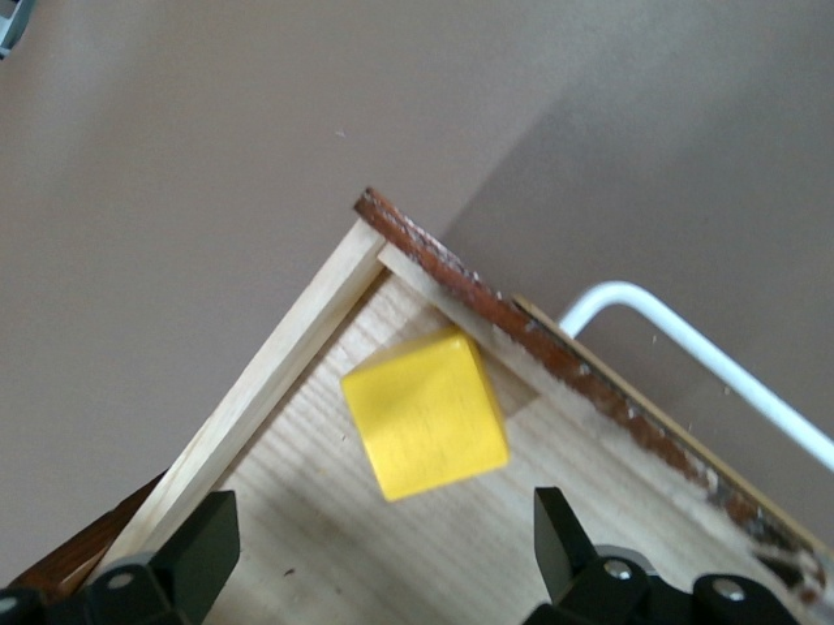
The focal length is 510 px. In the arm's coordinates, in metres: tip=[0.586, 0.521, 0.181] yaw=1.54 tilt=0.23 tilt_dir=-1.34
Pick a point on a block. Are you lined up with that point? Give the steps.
Block: at (424, 414)
Spot straight below the gripper: (401, 471)
Error right in the picture ≈ 0.008 m
Error up in the picture ≈ 0.022 m
Picture right, in the arm's axes = (cos(yaw), sin(yaw)) = (cos(1.54), sin(1.54)) = (0.031, 1.000)
Picture up, in the arm's axes = (-sin(yaw), cos(yaw)) = (-1.000, 0.031)
Move = error right * picture right + error up * picture up = 0.008 * (0.031, 1.000) + 0.022 * (-1.000, 0.031) = (-0.022, 0.009) m
Target = tip + move = (0.586, 0.521) + (-0.022, 0.009) = (0.564, 0.530) m
Distance to move = sqrt((-0.022)^2 + 0.009^2) = 0.024 m
Lined up (within 0.02 m)? 0.024 >= 0.02, so no
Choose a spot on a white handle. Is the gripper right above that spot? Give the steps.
White handle: at (704, 353)
Spot straight below the gripper: (401, 471)
Error right in the picture ≈ 0.106 m
Error up in the picture ≈ 0.041 m
Picture right, in the arm's axes = (cos(yaw), sin(yaw)) = (cos(1.54), sin(1.54)) = (0.031, 1.000)
Picture up, in the arm's axes = (-sin(yaw), cos(yaw)) = (-1.000, 0.031)
Move = error right * picture right + error up * picture up = 0.106 * (0.031, 1.000) + 0.041 * (-1.000, 0.031) = (-0.038, 0.107) m
Target = tip + move = (0.586, 0.521) + (-0.038, 0.107) = (0.548, 0.628) m
Distance to move = sqrt((-0.038)^2 + 0.107^2) = 0.114 m
Lined up (within 0.02 m)? 0.114 >= 0.02, so no
